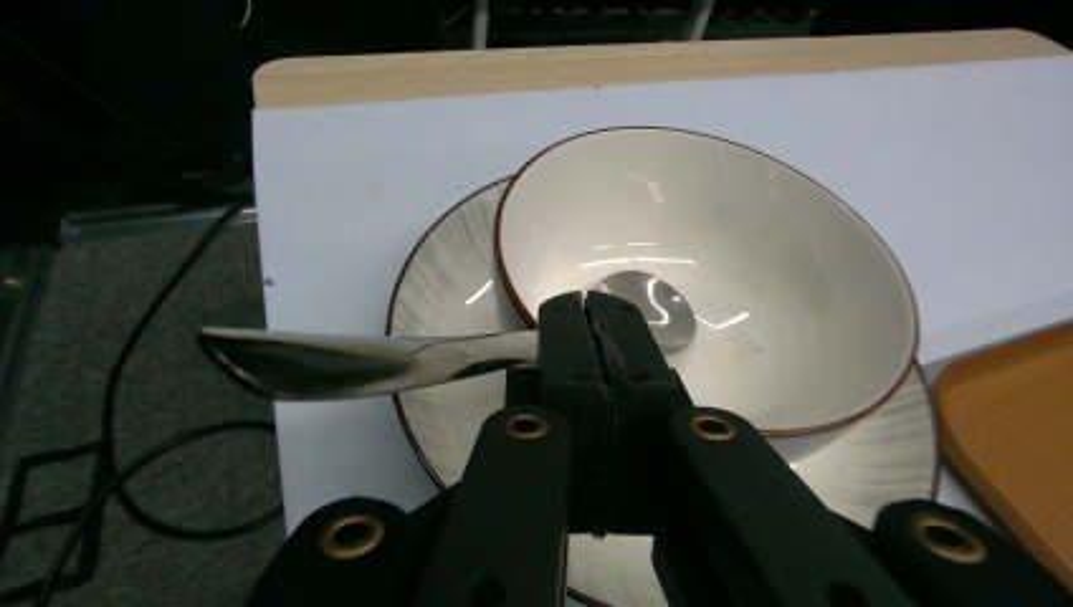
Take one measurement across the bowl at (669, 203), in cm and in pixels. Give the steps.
Real size ≈ 11.3 cm
Edge pixels: (517, 178), (911, 362)
Size in pixels = √((911 − 517)² + (362 − 178)²) = 435 px
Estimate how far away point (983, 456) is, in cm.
20.5
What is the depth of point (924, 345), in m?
0.246
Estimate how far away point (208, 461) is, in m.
0.813
